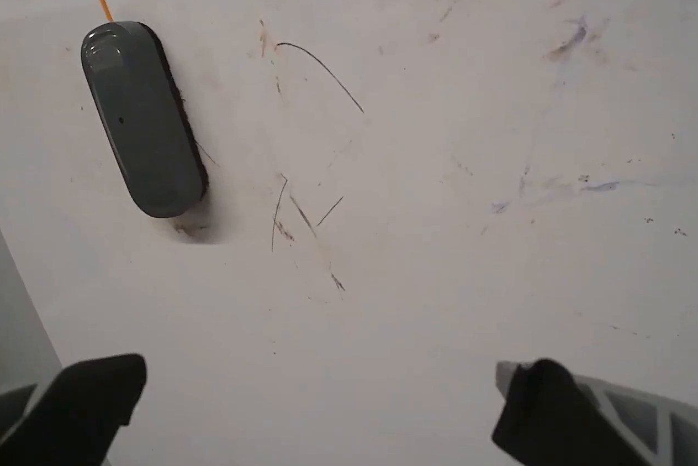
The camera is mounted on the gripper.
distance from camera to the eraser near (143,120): 0.322 m
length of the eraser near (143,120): 0.124 m
